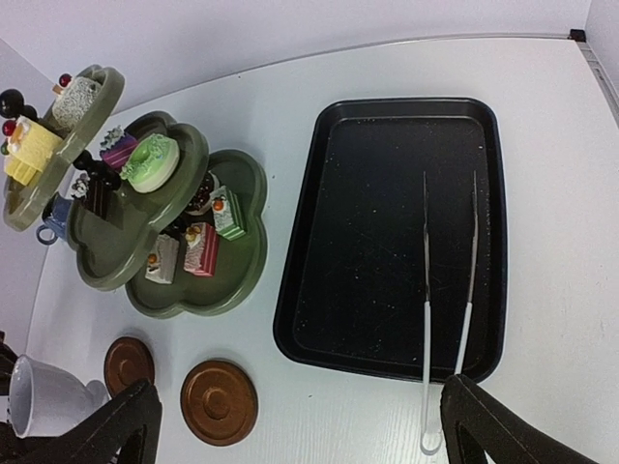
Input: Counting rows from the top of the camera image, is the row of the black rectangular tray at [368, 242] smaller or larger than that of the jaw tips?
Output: Smaller
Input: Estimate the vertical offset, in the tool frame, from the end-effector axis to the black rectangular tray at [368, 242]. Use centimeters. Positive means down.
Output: 9.0
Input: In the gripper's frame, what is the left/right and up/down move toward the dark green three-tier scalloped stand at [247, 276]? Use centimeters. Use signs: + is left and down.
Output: 6.4, 13.8
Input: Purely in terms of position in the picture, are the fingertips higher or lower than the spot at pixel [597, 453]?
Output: Higher
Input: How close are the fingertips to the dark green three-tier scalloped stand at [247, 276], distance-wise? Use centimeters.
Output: 31.3
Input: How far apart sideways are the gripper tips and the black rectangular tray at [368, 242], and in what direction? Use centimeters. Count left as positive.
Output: -7.9
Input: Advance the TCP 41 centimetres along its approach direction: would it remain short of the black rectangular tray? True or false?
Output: False
